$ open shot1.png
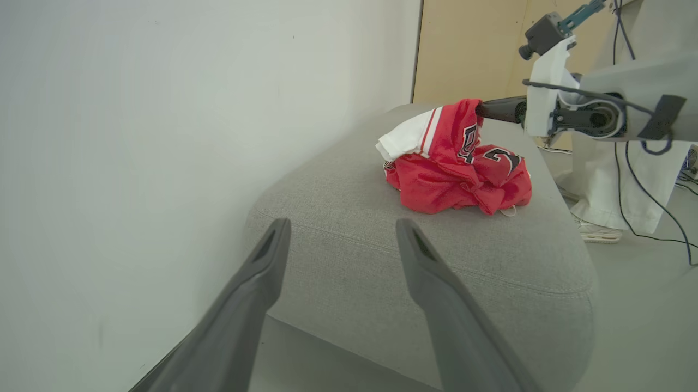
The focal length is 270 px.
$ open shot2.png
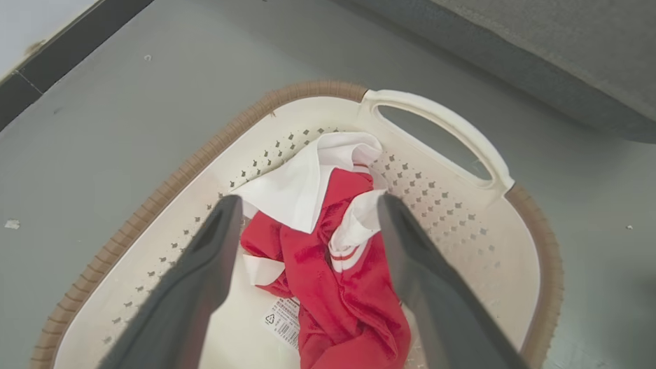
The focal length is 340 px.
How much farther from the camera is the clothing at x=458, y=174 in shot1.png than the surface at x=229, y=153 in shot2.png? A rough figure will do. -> 105 millimeters
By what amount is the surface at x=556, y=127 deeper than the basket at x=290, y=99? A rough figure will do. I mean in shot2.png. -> 185 millimeters
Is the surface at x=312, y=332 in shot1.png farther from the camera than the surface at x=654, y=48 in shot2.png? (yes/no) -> yes
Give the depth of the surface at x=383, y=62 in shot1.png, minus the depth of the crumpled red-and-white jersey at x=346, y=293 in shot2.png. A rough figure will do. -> 866 millimeters
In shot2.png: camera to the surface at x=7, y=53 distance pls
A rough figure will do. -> 352 millimeters
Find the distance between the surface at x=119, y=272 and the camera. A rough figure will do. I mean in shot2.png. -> 210 millimeters
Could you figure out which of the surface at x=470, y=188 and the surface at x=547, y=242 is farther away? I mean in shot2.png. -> the surface at x=470, y=188
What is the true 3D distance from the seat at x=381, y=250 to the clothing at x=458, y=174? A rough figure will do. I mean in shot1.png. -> 143 millimeters
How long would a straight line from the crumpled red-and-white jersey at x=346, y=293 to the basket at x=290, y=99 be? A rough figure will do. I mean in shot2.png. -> 162 millimeters
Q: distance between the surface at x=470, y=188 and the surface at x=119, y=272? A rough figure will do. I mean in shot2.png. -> 244 millimeters
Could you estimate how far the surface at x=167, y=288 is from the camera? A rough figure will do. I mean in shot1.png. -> 488 millimeters
